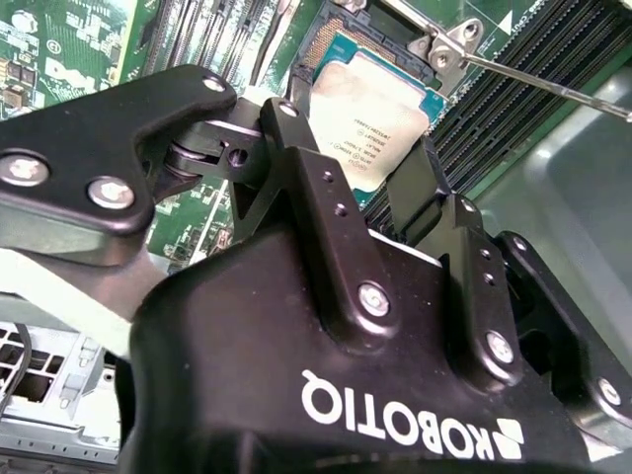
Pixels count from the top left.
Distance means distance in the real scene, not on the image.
**Question:** Distance between the spot at pixel 47,397 and the spot at pixel 34,341 please
**Answer:** About 3.6 cm.

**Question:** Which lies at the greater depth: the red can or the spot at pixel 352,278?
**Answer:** I can't spot any red can.

**Question:** distance from camera to the spot at pixel 14,302?
**Answer:** About 6.8 cm.

**Question:** Give the pixel coordinates of the cpu.
**Answer:** 380,104

